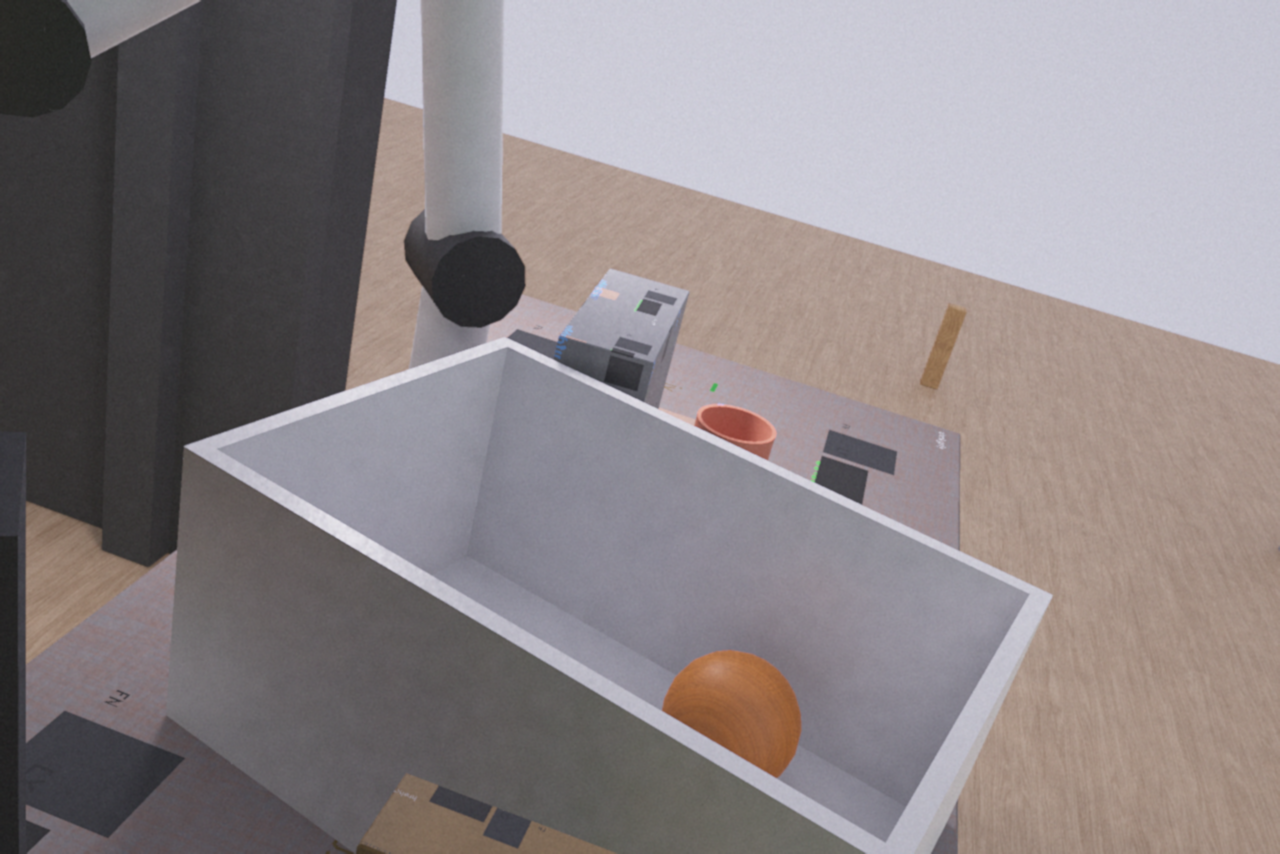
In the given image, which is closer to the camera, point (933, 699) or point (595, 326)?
point (933, 699)

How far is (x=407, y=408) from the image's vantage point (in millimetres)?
691

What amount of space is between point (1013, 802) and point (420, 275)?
1434mm

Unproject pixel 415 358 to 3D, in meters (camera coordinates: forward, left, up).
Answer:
(0.951, 0.186, 0.057)

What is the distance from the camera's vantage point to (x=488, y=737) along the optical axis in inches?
19.93

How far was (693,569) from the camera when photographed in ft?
2.406

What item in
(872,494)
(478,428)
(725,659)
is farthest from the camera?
(872,494)

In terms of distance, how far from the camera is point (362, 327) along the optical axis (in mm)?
2945

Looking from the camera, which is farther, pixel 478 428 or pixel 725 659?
pixel 478 428

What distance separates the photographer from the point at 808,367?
3.435 metres

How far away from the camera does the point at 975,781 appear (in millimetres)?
1893

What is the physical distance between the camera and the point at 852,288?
14.065 ft

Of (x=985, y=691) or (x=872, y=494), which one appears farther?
(x=872, y=494)

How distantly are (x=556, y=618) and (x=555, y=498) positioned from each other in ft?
0.277

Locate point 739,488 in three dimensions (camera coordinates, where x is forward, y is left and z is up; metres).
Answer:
(0.700, -0.061, -0.037)

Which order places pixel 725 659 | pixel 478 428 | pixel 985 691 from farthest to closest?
pixel 478 428 > pixel 725 659 > pixel 985 691

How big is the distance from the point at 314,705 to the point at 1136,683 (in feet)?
6.876

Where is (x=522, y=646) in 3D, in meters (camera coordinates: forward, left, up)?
(0.482, 0.049, -0.092)

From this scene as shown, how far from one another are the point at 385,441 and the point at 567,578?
17.4 centimetres

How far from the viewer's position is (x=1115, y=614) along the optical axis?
8.242 feet

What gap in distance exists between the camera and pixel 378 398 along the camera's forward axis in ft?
2.172

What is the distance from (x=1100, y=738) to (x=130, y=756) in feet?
6.195

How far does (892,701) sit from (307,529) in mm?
361
